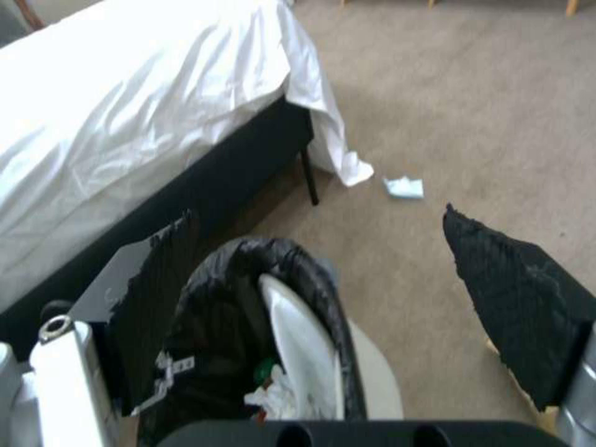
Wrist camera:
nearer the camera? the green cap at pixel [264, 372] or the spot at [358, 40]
The green cap at pixel [264, 372].
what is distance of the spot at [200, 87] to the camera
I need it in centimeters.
68.9 centimetres.
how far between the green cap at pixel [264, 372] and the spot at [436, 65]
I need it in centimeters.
137.6 centimetres.
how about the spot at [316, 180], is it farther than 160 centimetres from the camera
No.
